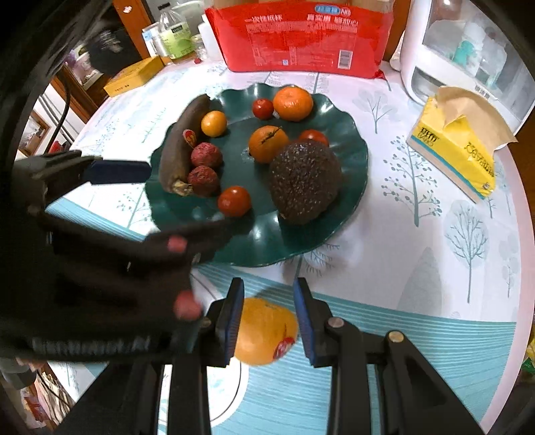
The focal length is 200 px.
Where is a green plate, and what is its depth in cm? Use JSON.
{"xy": [347, 187], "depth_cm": 17.6}
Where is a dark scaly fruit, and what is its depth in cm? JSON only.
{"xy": [304, 180], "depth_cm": 14.0}
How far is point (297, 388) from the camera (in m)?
0.139
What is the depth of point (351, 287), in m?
0.164
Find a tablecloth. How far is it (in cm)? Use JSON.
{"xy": [434, 301], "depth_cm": 14.5}
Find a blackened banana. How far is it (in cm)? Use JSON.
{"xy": [182, 147], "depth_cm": 19.4}
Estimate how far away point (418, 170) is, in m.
0.192
